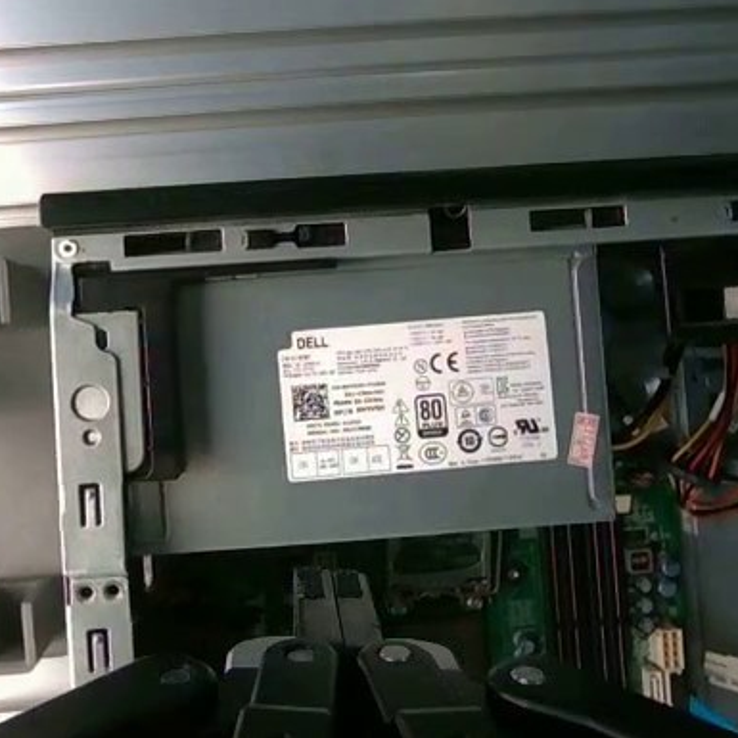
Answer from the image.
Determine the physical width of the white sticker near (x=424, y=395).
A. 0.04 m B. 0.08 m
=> A
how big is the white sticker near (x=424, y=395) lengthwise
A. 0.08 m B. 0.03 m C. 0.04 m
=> A
